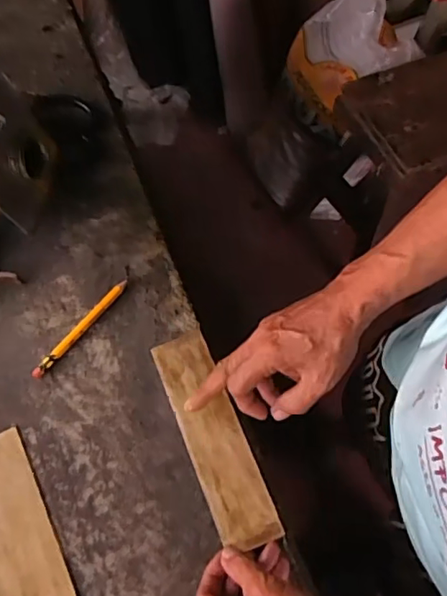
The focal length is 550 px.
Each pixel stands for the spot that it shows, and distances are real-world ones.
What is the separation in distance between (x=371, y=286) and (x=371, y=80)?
660 millimetres

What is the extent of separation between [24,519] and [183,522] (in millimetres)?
137

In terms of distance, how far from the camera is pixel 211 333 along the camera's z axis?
113.7 cm

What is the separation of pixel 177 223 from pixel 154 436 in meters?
0.847

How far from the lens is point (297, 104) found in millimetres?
1173

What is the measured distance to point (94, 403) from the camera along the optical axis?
0.528 m

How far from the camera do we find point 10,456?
1.682 feet

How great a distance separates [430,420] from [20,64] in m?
0.626

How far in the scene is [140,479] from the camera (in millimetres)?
506

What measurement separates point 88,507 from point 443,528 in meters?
0.301

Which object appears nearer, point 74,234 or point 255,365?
point 255,365

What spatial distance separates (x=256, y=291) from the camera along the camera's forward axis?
4.040 feet

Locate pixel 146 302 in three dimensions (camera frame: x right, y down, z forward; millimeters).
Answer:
(-79, 3, 561)

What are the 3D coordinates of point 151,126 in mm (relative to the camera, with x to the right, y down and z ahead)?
(-220, -521, 1623)

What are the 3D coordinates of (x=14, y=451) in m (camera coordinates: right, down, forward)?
(-0.189, 0.136, 0.514)

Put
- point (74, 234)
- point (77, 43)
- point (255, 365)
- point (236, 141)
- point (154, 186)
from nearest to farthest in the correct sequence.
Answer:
point (255, 365), point (74, 234), point (77, 43), point (154, 186), point (236, 141)

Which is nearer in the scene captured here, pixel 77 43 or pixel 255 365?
pixel 255 365

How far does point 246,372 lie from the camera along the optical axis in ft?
1.529

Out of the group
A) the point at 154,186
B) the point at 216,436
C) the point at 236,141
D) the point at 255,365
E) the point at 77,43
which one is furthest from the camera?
the point at 236,141

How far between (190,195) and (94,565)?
1065mm

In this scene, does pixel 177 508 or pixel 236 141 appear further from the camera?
pixel 236 141

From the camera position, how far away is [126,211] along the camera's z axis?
0.594 meters

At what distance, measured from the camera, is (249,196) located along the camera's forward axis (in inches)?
60.41
